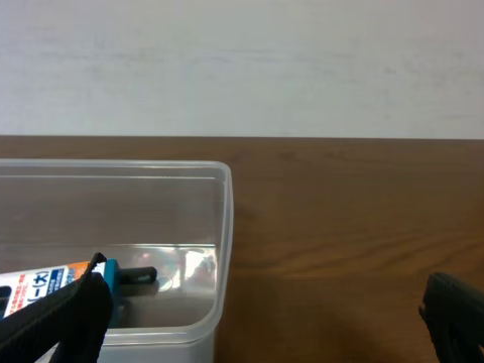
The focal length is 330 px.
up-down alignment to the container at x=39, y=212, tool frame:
95mm down
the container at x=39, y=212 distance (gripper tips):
325mm
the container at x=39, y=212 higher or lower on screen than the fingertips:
higher
